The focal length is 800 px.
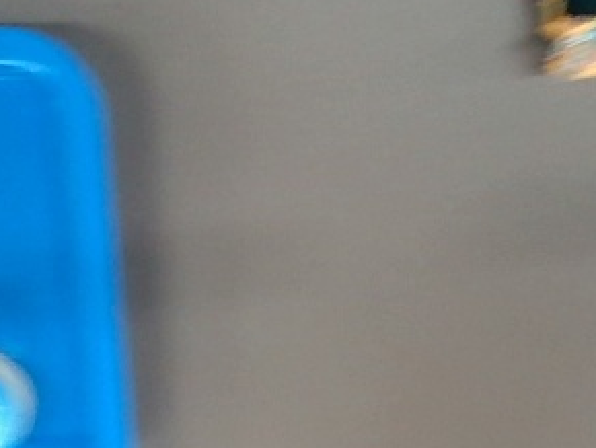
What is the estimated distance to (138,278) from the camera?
1.271ft

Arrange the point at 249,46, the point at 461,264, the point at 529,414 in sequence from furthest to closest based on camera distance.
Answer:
1. the point at 529,414
2. the point at 461,264
3. the point at 249,46

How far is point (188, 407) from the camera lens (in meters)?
0.415

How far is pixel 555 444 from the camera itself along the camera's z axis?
437mm

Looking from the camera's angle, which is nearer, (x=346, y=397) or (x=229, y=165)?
(x=229, y=165)

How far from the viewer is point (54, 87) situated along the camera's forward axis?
1.060 feet

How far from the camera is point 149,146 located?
365 millimetres

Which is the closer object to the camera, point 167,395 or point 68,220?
point 68,220

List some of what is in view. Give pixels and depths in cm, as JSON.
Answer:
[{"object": "tray", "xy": [109, 225], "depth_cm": 37.6}]

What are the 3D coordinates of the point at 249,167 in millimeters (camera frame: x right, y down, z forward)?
(-23, -25, 372)

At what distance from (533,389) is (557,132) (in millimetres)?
138

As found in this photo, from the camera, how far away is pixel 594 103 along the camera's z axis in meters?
0.373

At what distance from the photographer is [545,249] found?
39.6cm

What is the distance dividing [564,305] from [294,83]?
0.177 m

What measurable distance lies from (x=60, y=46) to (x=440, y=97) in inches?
6.51

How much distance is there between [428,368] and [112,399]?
0.536 feet

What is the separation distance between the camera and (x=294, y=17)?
0.350 metres

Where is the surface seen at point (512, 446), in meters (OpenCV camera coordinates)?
(0.119, 0.124, 0.436)
